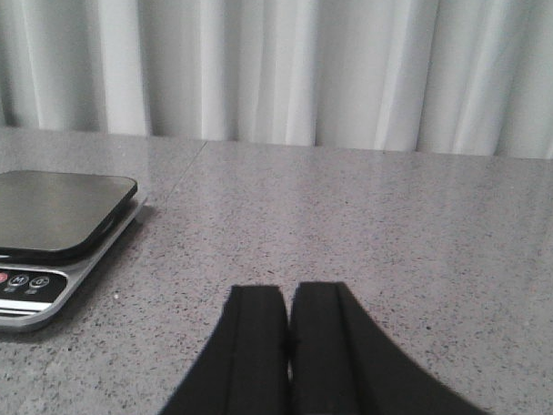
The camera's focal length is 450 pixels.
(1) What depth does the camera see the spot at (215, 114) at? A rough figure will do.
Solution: 29 inches.
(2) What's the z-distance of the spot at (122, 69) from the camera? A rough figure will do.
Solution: 27 inches.
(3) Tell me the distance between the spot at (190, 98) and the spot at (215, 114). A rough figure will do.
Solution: 2 inches.
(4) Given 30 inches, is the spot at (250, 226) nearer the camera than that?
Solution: Yes.
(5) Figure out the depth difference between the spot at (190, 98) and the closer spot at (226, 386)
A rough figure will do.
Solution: 26 inches.
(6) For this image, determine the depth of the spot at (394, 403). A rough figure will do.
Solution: 3 inches.
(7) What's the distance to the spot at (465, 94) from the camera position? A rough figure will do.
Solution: 27 inches.
